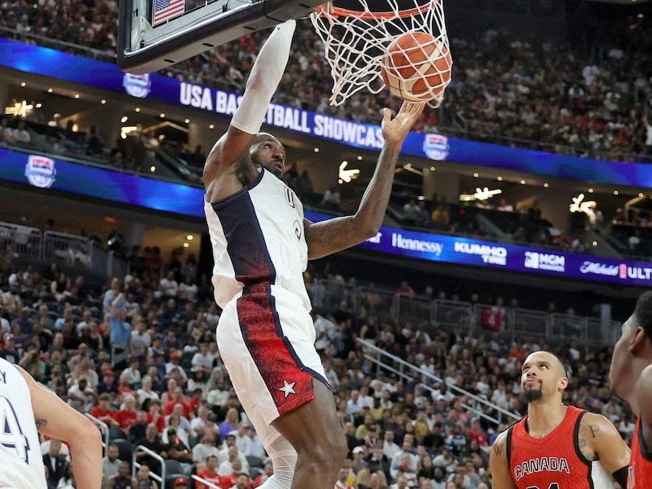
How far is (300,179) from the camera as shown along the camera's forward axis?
2986 centimetres

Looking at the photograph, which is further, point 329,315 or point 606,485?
point 329,315

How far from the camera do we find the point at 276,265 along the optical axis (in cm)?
567

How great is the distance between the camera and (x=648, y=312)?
3.71 m

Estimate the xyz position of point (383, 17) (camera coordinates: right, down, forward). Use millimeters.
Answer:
(372, -1477, 7574)

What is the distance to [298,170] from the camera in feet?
108

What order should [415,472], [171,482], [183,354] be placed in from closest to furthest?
[171,482] < [415,472] < [183,354]

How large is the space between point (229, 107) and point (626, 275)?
39.7ft

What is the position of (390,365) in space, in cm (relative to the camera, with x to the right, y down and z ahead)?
(139, 262, 2506)

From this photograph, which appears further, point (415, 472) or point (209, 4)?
point (415, 472)

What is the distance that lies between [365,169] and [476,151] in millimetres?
3465

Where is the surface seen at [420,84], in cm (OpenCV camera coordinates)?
(53, -89, 650)

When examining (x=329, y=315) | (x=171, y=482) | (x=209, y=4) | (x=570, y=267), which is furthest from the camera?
(x=570, y=267)

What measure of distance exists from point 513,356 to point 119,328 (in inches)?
426

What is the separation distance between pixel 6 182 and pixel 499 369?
40.2ft

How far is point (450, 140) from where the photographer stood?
104 ft

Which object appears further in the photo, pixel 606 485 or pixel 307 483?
pixel 606 485

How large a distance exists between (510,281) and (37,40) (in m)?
15.4

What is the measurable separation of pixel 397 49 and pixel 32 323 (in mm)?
13217

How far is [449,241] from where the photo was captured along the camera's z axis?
101 feet

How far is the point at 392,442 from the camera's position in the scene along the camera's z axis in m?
17.9

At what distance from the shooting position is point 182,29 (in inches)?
246

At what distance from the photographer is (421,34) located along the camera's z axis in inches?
274
